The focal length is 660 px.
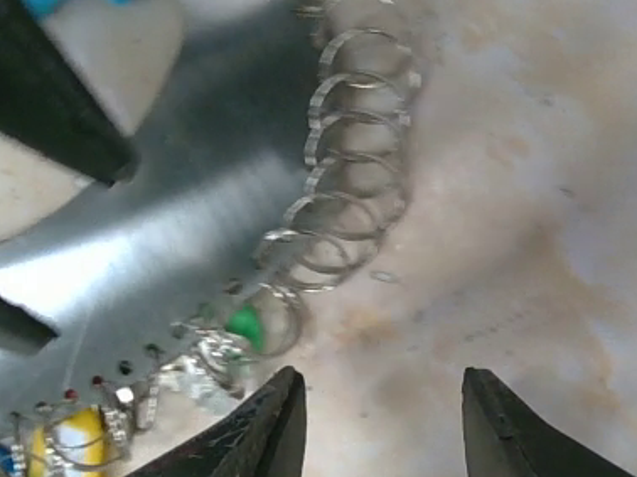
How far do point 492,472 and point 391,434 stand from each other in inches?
2.88

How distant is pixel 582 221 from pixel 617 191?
0.035 feet

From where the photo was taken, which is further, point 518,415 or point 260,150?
point 260,150

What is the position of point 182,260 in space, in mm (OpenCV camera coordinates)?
(-34, 6, 175)

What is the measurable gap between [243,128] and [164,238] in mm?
35

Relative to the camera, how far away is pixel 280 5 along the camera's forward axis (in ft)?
0.555

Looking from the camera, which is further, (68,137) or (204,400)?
(204,400)

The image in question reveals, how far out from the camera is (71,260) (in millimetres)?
186

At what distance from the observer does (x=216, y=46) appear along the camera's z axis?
0.174 m

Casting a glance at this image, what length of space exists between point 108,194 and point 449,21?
9.8 centimetres

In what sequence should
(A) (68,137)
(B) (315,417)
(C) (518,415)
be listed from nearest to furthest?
(C) (518,415)
(A) (68,137)
(B) (315,417)

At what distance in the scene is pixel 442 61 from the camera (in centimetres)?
15.9

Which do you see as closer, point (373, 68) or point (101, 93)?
point (373, 68)

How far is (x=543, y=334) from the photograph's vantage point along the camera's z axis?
156mm

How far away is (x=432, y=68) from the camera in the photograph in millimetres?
159

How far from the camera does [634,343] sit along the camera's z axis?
0.489 ft

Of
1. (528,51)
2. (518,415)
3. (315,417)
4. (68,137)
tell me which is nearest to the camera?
(518,415)

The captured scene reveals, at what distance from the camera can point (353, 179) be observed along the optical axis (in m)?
0.168

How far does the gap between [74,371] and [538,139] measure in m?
0.138

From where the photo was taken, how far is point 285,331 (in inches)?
6.94

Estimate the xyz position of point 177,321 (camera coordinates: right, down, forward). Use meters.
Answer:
(-0.036, 0.022, 0.175)

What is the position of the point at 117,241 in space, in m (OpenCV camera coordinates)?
(-0.052, 0.001, 0.181)

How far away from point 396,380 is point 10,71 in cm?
10.8
